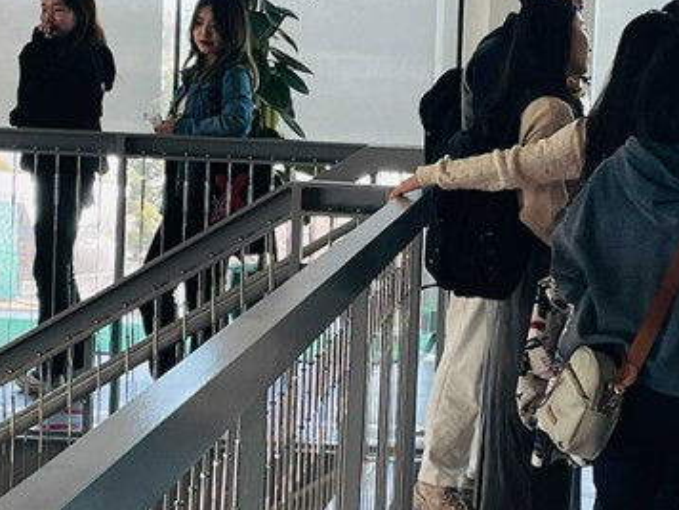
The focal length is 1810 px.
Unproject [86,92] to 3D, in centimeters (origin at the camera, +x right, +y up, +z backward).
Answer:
(-98, 63, -717)

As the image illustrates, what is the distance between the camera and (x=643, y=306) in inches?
134

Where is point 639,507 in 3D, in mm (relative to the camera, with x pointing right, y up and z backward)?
(583, -490, -3490)

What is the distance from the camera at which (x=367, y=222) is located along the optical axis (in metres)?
3.61

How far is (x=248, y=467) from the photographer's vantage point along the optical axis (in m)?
2.17

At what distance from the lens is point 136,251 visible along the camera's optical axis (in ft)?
22.9

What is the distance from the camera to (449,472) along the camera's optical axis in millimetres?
5090

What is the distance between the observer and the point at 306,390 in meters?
2.78

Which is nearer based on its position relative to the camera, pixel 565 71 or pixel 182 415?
pixel 182 415

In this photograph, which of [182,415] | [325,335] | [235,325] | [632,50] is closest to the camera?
[182,415]

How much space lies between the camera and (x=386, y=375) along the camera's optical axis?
3818 mm

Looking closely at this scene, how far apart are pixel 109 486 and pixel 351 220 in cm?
368

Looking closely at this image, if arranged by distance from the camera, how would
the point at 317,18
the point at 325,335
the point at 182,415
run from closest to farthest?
the point at 182,415 → the point at 325,335 → the point at 317,18

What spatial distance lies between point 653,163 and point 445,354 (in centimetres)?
168

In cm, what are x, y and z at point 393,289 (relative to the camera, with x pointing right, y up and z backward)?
(12, -7, -391)

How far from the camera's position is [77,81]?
7166mm

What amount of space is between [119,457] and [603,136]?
8.19ft

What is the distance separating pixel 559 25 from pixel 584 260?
3.25 feet

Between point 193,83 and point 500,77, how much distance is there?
2.80 meters

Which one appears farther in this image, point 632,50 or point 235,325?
point 632,50

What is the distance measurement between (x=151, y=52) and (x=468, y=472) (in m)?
4.23

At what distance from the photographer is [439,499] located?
513 cm
